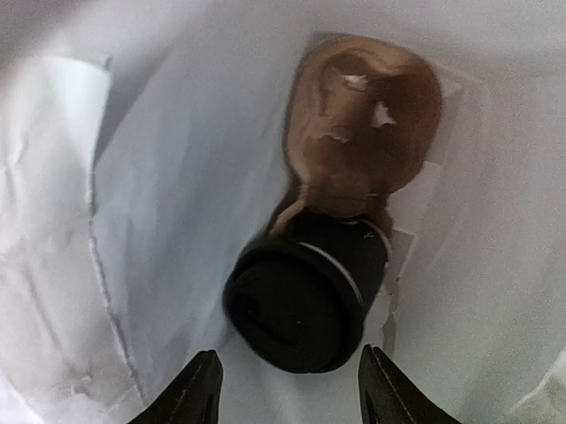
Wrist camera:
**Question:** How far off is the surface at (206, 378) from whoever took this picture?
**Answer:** 8.5 cm.

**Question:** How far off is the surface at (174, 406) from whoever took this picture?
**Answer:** 6.0 cm.

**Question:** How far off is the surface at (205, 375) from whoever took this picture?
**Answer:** 8.4 cm.

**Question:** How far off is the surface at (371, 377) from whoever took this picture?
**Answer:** 8.5 cm.

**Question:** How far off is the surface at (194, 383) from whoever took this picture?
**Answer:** 7.3 cm.

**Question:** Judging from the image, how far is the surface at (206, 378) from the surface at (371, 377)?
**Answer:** 5.4 cm.

